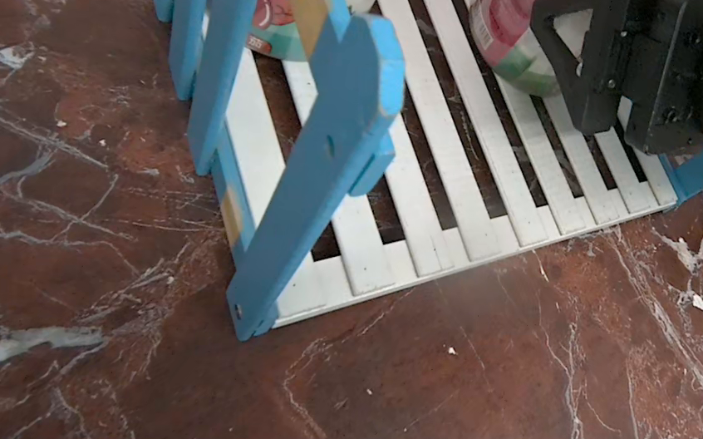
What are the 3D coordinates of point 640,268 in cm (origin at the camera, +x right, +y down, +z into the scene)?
(18.6, 3.1, 33.1)

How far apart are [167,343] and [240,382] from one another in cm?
3.0

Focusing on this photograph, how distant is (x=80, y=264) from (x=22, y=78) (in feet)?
0.258

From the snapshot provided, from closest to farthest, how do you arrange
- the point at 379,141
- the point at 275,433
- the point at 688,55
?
1. the point at 379,141
2. the point at 688,55
3. the point at 275,433

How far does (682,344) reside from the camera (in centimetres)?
31.7

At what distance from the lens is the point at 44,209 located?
252 mm

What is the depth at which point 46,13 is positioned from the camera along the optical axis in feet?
0.930

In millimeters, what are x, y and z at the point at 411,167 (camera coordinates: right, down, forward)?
(32, -25, 286)

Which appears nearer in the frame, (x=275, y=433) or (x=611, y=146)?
(x=275, y=433)

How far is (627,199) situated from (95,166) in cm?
28.0

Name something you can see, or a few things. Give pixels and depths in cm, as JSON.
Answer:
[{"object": "shelf", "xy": [477, 178], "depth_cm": 30.8}]

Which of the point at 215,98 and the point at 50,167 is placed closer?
the point at 215,98

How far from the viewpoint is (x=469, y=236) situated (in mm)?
281

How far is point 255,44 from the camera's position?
27.9cm

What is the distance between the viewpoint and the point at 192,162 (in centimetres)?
27.5

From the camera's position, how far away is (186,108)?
11.18 inches

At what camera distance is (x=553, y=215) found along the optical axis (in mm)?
303

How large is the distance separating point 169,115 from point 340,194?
0.534 feet
